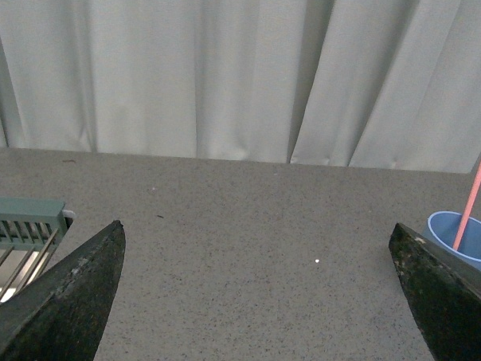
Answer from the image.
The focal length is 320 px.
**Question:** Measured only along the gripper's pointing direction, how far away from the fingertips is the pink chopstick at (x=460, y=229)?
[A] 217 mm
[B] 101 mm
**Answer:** [A]

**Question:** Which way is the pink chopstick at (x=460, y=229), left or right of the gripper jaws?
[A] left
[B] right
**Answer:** [B]

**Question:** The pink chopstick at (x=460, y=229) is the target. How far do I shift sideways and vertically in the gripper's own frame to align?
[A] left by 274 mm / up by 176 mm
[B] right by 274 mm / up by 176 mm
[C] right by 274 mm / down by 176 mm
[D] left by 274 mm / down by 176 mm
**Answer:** [C]

